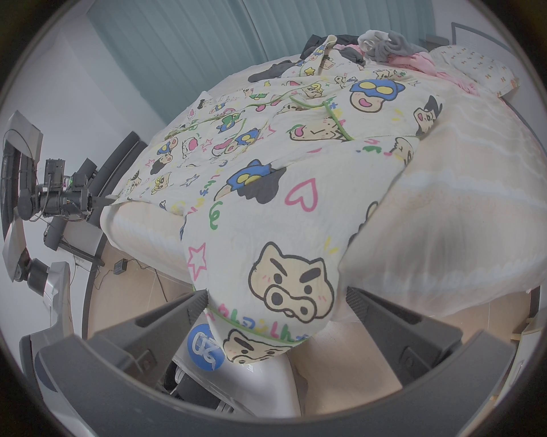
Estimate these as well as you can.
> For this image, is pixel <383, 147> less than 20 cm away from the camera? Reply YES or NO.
YES
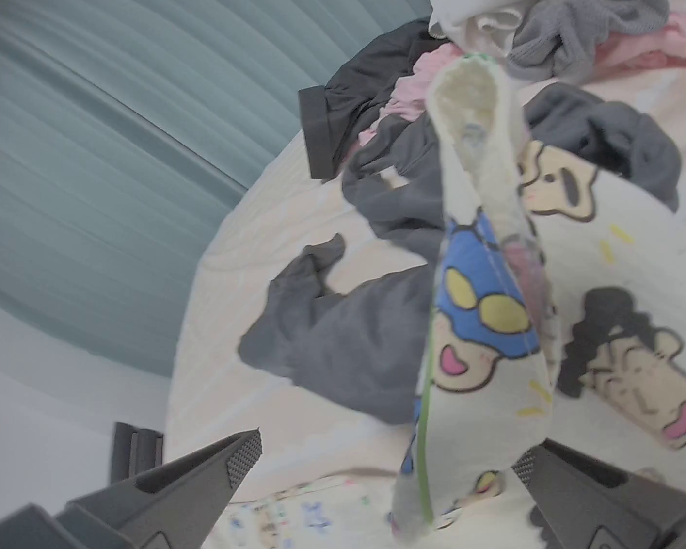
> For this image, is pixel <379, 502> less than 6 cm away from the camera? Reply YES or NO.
NO
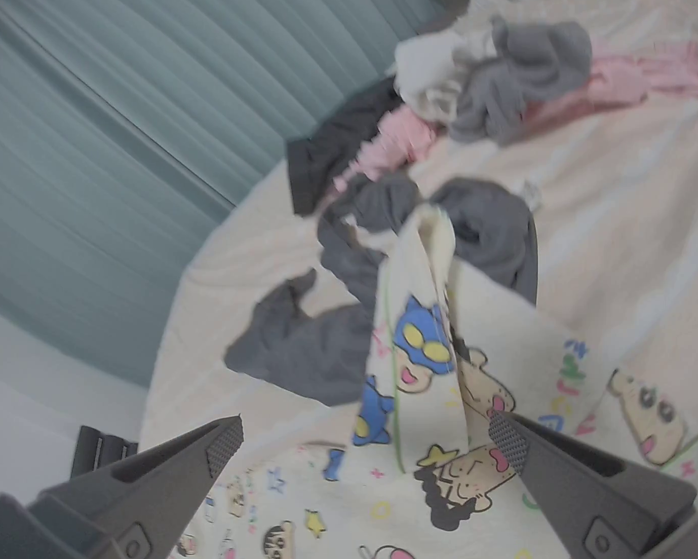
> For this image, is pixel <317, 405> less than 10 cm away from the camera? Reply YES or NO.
NO
